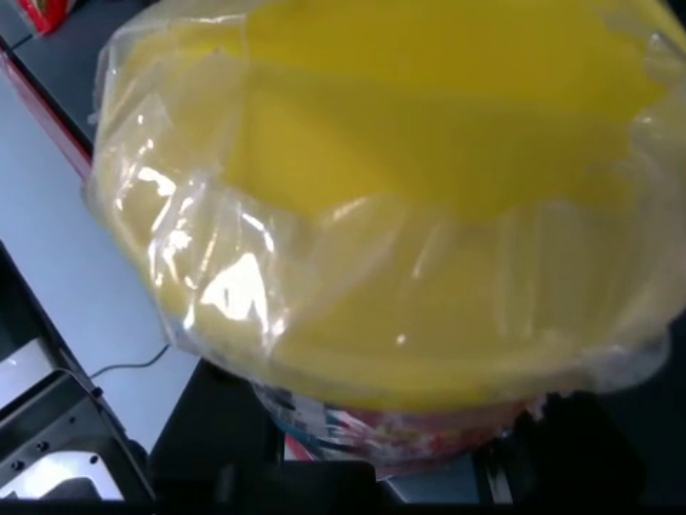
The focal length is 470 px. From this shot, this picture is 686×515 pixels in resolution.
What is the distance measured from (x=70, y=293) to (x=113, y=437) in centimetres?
122.0

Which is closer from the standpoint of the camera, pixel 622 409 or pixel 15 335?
pixel 622 409

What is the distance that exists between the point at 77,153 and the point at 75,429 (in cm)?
26.5

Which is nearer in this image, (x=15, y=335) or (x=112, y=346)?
(x=15, y=335)

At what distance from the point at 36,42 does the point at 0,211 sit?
151.2 cm

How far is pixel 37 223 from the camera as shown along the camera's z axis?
162.0cm

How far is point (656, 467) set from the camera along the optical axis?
0.691 feet

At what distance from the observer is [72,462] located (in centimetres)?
41.3

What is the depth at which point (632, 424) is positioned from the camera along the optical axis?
21.9cm

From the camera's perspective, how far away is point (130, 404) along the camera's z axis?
1.287 metres

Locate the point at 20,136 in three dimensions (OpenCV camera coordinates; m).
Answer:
(-1.317, -0.494, 1.846)

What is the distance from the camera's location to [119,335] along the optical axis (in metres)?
1.368

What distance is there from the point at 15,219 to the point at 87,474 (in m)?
1.618

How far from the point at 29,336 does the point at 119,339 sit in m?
0.967

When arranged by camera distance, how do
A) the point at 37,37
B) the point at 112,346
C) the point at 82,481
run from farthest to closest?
the point at 112,346
the point at 37,37
the point at 82,481

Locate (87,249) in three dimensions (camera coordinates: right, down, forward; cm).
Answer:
(-85.3, -2.6, 152.3)

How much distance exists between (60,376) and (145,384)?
924 mm

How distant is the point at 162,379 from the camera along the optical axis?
50.90 inches

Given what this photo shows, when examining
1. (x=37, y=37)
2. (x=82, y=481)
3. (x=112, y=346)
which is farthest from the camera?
(x=112, y=346)

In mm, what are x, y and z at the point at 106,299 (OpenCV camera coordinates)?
(-739, 132, 1428)

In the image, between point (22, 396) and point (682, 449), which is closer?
point (682, 449)

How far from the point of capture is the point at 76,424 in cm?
44.7

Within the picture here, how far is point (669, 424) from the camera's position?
217 mm
